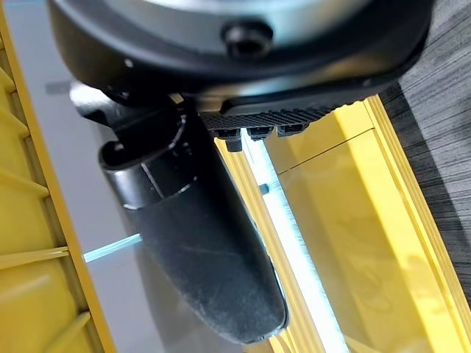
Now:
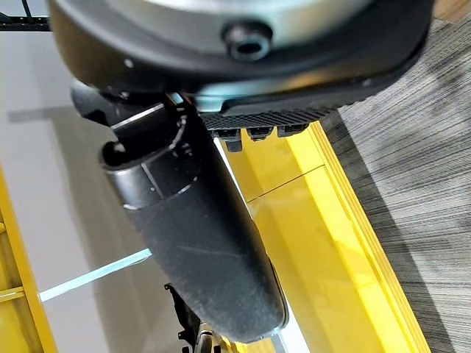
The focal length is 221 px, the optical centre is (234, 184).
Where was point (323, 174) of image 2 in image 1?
[372, 139]
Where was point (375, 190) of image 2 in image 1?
[429, 160]
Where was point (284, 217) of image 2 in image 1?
[320, 189]
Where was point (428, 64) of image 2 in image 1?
out of view
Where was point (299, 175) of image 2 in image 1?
[341, 141]
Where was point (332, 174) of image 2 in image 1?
[383, 139]
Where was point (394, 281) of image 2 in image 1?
[446, 262]
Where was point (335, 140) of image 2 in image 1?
[388, 100]
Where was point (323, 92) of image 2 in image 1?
on the gripper
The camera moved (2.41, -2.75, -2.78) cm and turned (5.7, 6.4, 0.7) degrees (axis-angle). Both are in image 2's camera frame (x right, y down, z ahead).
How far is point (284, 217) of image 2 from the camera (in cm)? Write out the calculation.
Match in image 1: (320, 189)
Lens distortion: small
Without the rotation = (320, 189) rotated by (-5.7, -6.4, -0.7) degrees = (293, 210)
Parallax in x = 293 - 284 = 9 px, too small to triangulate
Depth by eye: about 78.3 cm
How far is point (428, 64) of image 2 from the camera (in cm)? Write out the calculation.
Match in image 1: out of view, so can't triangulate
Depth by eye: about 50.5 cm
